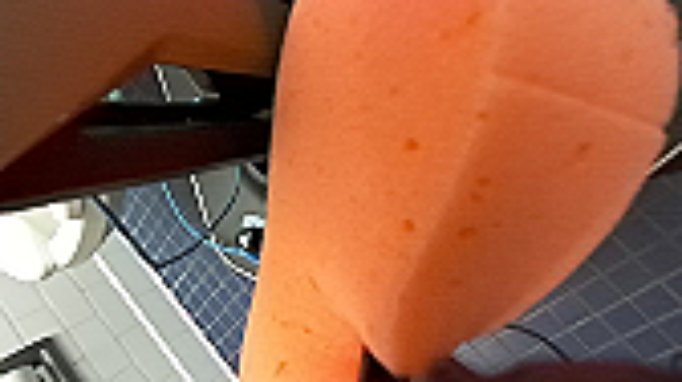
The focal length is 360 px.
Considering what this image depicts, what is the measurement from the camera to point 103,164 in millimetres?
113

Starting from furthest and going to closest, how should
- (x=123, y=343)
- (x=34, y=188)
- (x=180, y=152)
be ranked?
1. (x=123, y=343)
2. (x=180, y=152)
3. (x=34, y=188)

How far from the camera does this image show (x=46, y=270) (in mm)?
528

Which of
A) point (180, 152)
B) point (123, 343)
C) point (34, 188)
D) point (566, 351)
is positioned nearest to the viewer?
point (34, 188)

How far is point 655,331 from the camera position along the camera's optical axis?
57.6 centimetres

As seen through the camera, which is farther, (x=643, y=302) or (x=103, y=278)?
(x=103, y=278)

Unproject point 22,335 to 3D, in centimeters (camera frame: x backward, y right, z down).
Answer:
(-80.0, -70.4, 32.1)

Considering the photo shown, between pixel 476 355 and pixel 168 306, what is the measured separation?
2.797 ft

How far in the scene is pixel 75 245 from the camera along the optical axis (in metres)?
0.504

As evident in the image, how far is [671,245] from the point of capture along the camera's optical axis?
537 mm

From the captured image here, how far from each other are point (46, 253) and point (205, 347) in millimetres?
629

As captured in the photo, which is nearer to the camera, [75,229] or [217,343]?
[75,229]

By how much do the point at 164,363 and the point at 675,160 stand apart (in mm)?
1092

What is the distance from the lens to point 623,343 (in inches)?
23.90

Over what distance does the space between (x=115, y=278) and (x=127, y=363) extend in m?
0.246

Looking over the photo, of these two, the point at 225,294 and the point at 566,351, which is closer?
the point at 566,351

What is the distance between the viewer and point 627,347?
605mm

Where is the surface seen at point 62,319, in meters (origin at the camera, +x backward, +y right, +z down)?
(-0.866, -0.661, 0.307)

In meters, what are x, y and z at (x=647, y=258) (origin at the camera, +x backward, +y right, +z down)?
(-0.561, 0.506, 0.102)

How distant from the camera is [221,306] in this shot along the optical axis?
99.5 centimetres

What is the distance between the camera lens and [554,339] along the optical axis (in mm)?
674

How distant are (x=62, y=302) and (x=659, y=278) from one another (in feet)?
4.106

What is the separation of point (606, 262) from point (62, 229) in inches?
33.52
